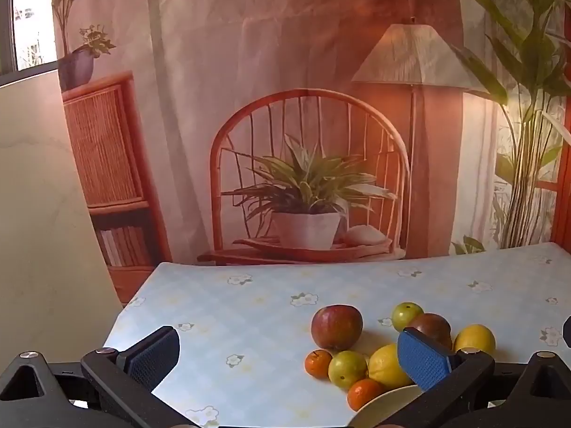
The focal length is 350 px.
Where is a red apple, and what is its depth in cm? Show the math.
Position in the image: (336, 324)
Opposite edges: (310, 327), (362, 327)
Size in pixels = 362 - 310 = 52 px
Real size ≈ 6.7 cm
Distance = focal length * real size / size in pixels = 350 * 6.7 / 52 = 45.1 cm
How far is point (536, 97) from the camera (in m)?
0.551
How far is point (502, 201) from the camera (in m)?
0.675
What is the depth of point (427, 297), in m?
0.538
